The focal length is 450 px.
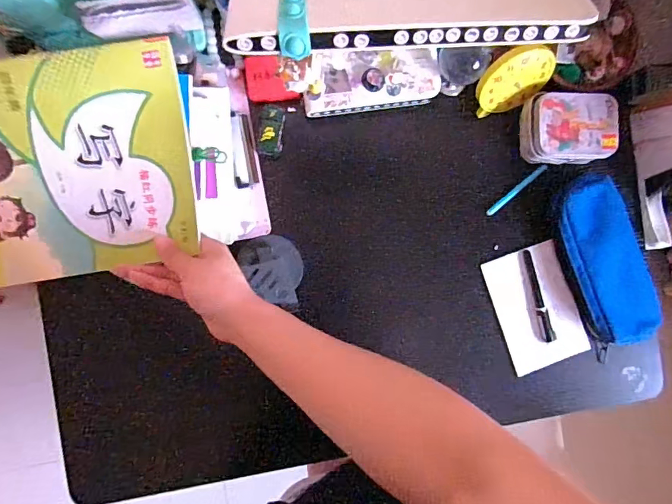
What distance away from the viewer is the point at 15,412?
0.521 meters

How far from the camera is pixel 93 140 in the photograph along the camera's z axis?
0.457 meters

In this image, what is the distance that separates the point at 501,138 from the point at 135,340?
21.72 inches

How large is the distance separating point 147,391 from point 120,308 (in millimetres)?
112

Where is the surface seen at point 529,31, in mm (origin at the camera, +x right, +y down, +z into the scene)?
(122, -139, 277)

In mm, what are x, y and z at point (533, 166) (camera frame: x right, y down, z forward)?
(263, -114, 586)

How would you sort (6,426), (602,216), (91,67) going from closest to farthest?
(91,67) → (6,426) → (602,216)

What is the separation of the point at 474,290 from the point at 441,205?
0.411 ft

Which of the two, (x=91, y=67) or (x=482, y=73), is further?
(x=482, y=73)

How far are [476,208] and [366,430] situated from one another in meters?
0.370

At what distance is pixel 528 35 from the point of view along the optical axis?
10.96 inches

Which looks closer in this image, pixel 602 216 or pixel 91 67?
pixel 91 67

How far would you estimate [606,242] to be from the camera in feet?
1.878

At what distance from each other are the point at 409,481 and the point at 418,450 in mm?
21

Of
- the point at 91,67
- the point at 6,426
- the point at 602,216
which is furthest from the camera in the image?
the point at 602,216

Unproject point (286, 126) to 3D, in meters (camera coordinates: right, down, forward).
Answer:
(-0.063, -0.160, 0.584)

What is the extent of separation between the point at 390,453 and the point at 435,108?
45.8 cm

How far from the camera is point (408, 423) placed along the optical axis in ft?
1.093

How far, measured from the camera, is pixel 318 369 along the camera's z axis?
0.375 meters

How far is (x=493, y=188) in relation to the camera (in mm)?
602

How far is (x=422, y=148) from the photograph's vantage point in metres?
0.619

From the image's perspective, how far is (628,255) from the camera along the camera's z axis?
0.580 metres

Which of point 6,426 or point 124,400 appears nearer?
point 6,426
